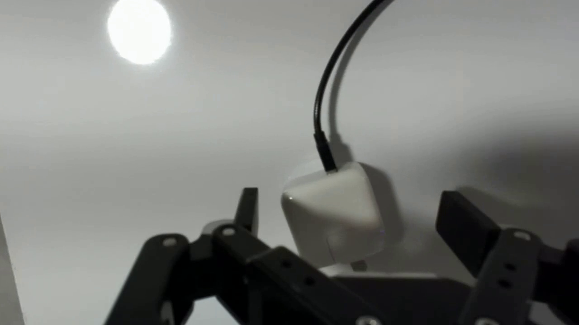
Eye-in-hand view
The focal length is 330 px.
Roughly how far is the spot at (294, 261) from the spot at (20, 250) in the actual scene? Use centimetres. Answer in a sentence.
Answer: Going straight from the spot at (294, 261) to the spot at (20, 250) covers 22.3 cm.
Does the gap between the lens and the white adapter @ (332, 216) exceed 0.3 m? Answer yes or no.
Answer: no
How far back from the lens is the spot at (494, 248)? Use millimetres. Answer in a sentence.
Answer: The z-distance from the camera to the spot at (494, 248) is 101 mm.
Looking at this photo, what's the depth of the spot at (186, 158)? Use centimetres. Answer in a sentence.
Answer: From the lens, the spot at (186, 158) is about 19.5 cm away.
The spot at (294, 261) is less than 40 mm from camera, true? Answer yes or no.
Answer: no
